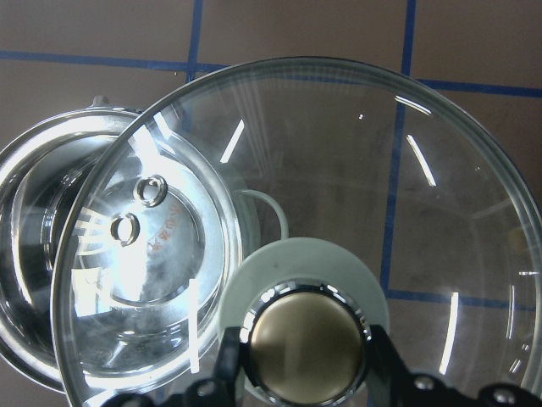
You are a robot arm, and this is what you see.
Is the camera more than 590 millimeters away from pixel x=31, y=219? no
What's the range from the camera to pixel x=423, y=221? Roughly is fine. It's about 38 centimeters away.
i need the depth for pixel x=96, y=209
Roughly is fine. Somewhere near 20 centimeters.
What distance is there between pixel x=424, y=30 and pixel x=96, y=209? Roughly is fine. The distance is about 40 centimeters.
